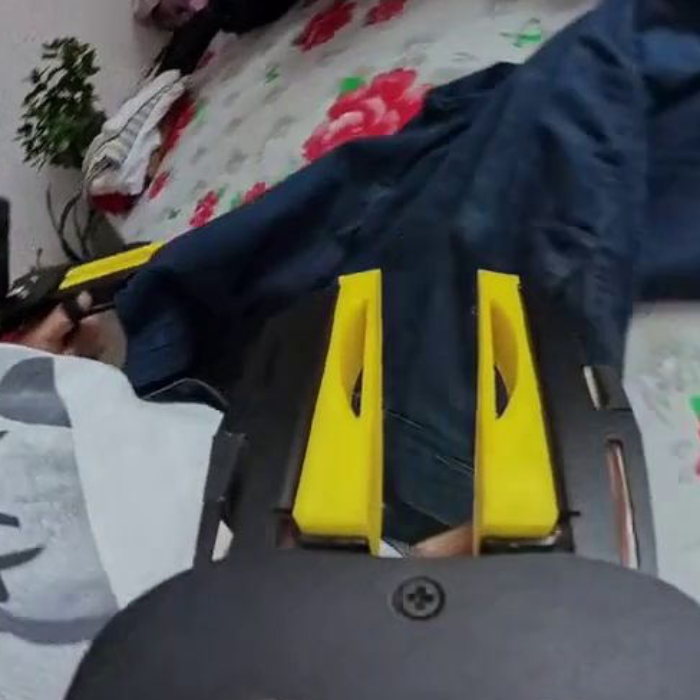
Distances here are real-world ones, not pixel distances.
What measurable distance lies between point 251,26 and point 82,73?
1.825 feet

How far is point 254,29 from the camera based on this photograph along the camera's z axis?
2.394ft

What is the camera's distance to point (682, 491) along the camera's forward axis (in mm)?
172

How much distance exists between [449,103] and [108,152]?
770 mm

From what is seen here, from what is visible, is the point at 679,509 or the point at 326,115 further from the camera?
the point at 326,115

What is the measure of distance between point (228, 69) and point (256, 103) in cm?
27.8

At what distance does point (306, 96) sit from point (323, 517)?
1.876ft

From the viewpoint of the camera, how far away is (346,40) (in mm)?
475

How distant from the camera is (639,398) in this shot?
197 mm

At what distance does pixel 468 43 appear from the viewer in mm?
328

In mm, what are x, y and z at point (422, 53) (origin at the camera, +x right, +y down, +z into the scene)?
(73, -330, 368)

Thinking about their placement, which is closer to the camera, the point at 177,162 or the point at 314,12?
the point at 314,12

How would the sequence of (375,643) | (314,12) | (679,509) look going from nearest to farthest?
(375,643)
(679,509)
(314,12)

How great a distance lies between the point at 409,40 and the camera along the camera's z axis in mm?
387

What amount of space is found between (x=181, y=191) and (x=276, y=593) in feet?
2.52

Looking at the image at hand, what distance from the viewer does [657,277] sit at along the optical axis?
192 mm

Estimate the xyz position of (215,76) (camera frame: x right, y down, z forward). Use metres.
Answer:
(-0.337, -0.616, 0.780)

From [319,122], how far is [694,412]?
19.18 inches

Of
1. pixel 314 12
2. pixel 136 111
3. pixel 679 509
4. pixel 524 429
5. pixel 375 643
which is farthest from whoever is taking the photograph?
pixel 136 111

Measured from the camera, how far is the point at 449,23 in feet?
1.16

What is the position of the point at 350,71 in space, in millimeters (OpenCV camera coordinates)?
(-9, -359, 444)

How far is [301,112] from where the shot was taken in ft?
1.59

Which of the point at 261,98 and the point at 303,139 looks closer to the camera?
the point at 303,139
